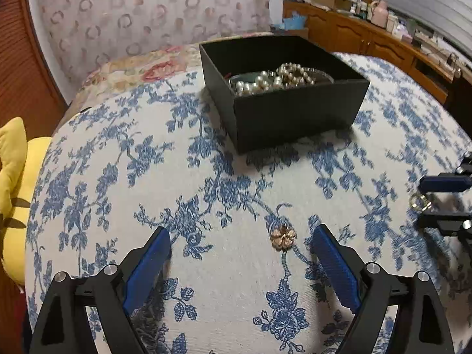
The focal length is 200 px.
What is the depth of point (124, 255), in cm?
11.6
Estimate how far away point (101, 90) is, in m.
0.778
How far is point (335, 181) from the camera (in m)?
0.147
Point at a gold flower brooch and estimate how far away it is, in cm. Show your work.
Pixel: (283, 236)
Edge pixels: (269, 237), (296, 237)
Size in the image = 296 − 269 = 27 px
True size ≈ 1.7 cm
Distance = focal length × true size ÷ size in the image = 200 × 1.7 ÷ 27 = 12.6 cm
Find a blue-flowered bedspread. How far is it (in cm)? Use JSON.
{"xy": [119, 148], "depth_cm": 17.5}
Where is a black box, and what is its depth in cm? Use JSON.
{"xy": [285, 109], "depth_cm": 13.6}
